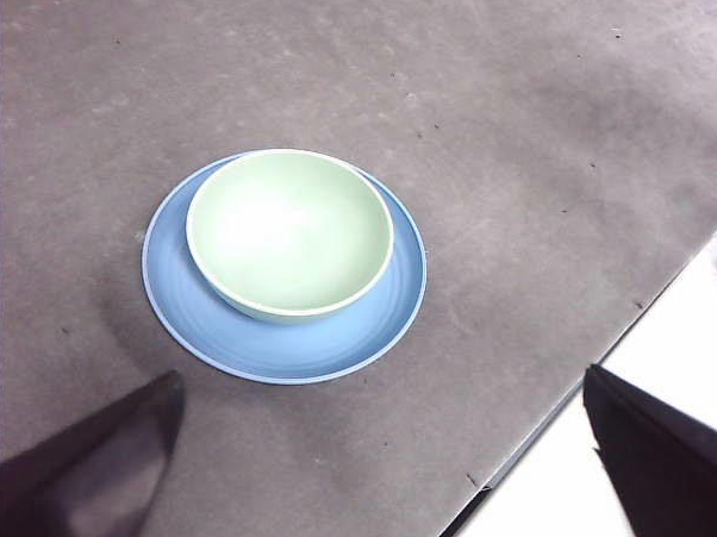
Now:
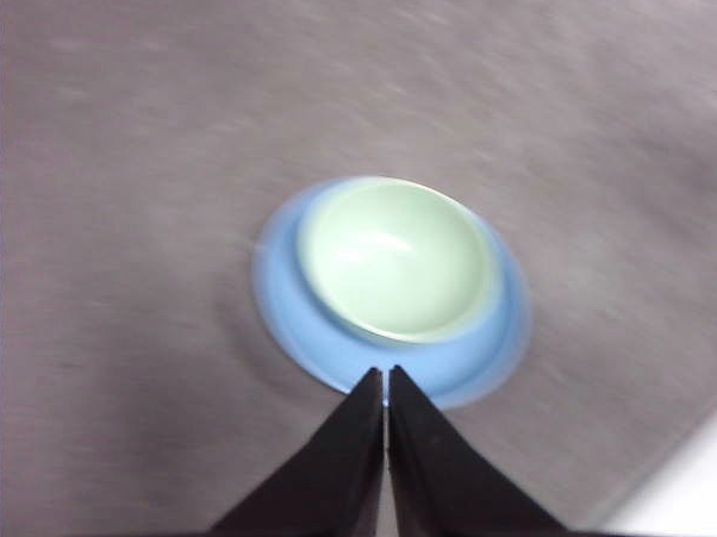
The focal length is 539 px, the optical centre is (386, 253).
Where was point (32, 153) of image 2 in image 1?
out of view
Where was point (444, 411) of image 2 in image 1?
[354, 376]
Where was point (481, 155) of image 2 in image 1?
[380, 116]
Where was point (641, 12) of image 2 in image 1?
out of view
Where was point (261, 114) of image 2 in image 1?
[141, 92]
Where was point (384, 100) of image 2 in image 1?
[275, 67]
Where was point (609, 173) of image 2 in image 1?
[509, 123]
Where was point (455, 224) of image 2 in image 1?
[350, 188]
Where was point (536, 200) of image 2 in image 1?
[438, 157]
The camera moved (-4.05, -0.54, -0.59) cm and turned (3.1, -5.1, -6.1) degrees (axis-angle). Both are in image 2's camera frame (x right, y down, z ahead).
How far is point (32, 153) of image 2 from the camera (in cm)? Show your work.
In image 1: out of view, so can't triangulate
Depth ≈ 44.7 cm
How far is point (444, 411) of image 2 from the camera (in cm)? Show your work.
In image 1: (354, 376)
Lens distortion: small
Without the rotation = (354, 376) rotated by (-3.1, 5.1, 6.1) degrees = (387, 405)
Parallax in x = 387 - 444 = -57 px
Pixels from centre = 387 - 386 = 1 px
Depth = (focal length * move right - pixels from centre * move ahead) / parallax = (539 * (-4.05) - 1 * (-0.59)) / (-57) = (-2182.95 - (-0.59)) / (-57) = -2182.36 / (-57) = 38.3 cm
